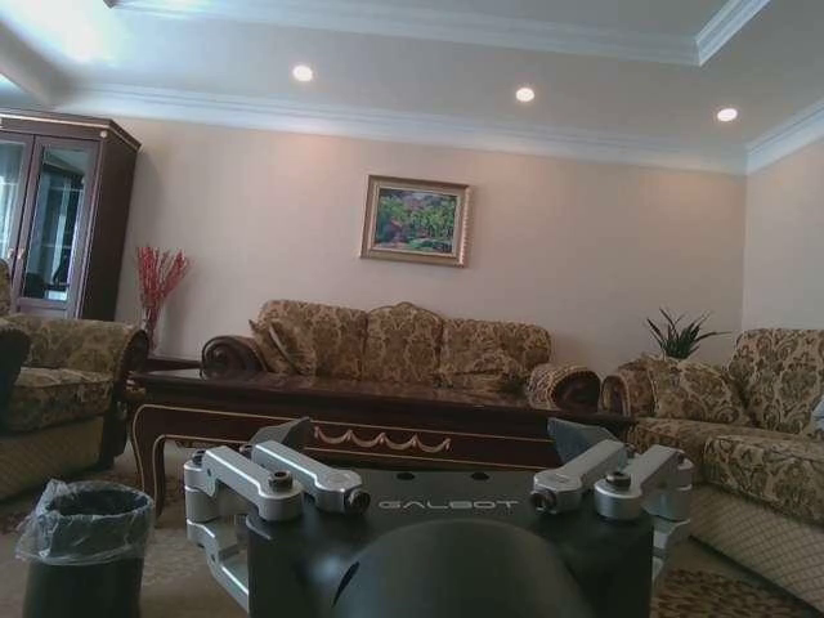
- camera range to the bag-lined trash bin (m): 0.99
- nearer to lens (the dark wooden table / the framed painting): dark wooden table
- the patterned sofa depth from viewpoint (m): 3.38
